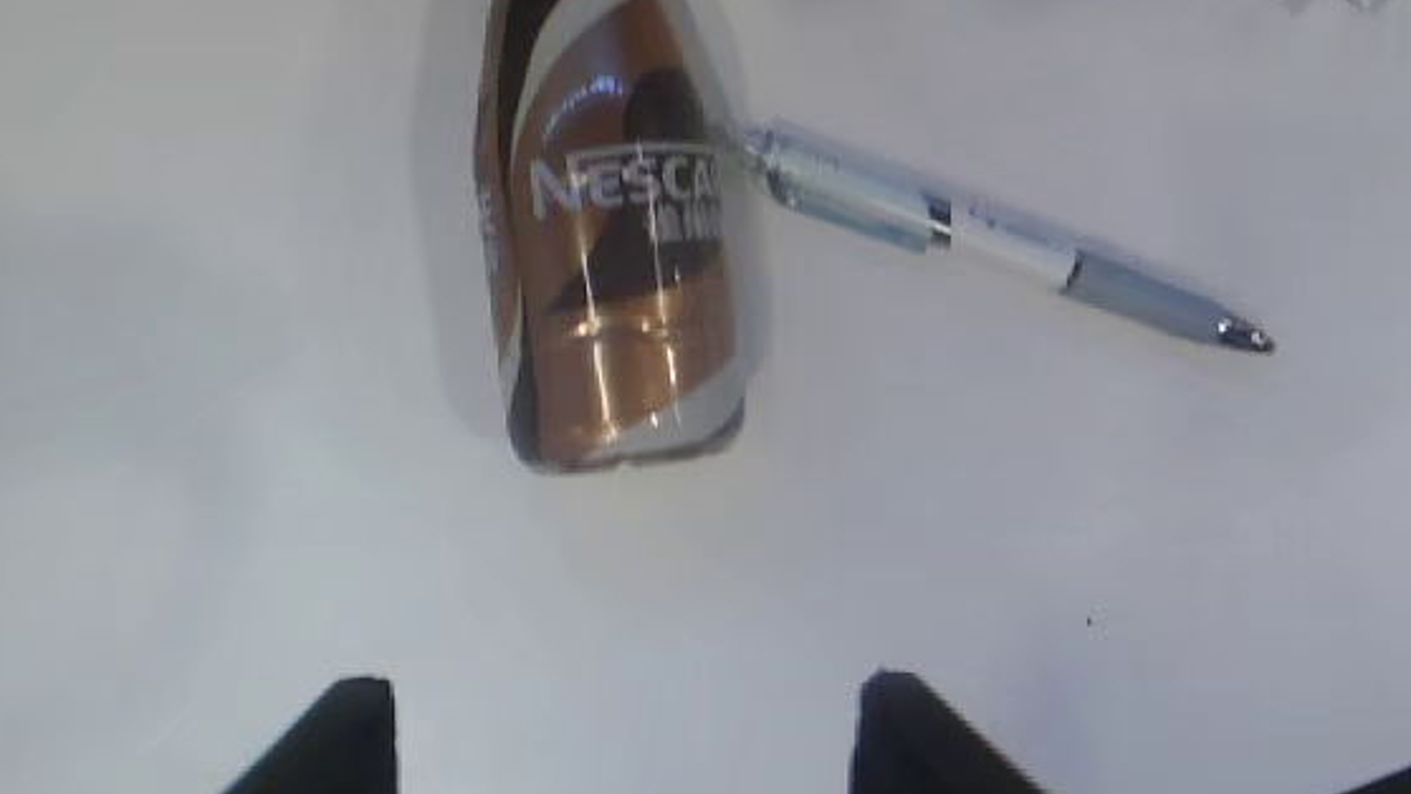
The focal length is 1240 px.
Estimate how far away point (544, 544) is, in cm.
33.7
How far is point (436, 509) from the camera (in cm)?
33.7
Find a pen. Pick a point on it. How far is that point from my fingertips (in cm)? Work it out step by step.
Where the fingertips would meet: at (626, 763), depth: about 12.0 cm
Pen: at (858, 193), depth: about 31.5 cm
Ahead = object depth - fingertip depth = 31.5 - 12.0 = 19.5 cm
Right of the fingertips: about 6.2 cm
Down from the fingertips: about -9.3 cm
Distance = sqrt(ahead^2 + right^2 + down^2) = sqrt(19.5^2 + 6.2^2 + (-9.3)^2) = 22.5 cm
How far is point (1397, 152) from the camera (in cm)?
31.6
